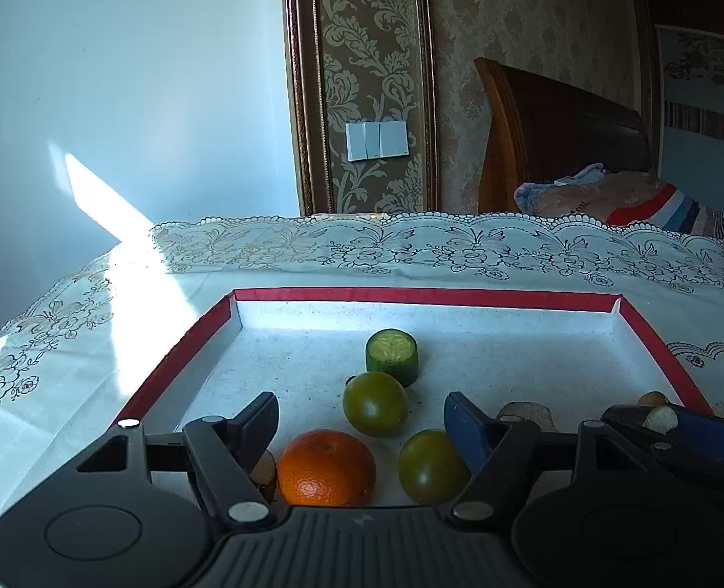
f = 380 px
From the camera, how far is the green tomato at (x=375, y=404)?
183 mm
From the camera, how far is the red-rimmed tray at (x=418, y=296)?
277 mm
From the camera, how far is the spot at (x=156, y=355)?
276 mm
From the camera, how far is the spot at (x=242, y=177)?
776 mm
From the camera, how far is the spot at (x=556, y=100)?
1183 mm
